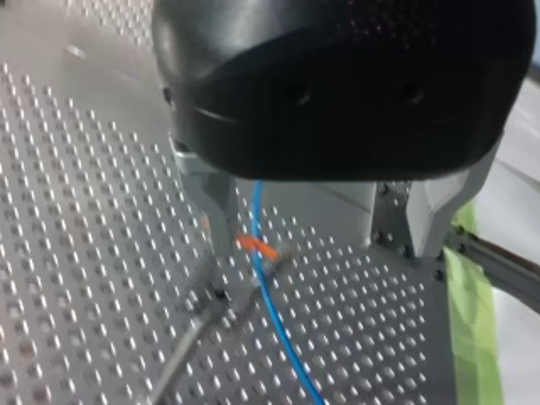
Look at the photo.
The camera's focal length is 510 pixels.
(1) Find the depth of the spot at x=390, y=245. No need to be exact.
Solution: Maybe 503 mm.
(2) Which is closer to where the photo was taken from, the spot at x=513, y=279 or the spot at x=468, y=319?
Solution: Looks like the spot at x=468, y=319.
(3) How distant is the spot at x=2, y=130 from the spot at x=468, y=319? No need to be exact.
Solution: Straight line: 434 mm.
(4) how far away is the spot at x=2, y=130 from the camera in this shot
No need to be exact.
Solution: Depth: 404 mm.
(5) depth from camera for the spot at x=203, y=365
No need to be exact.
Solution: Approximately 345 mm.
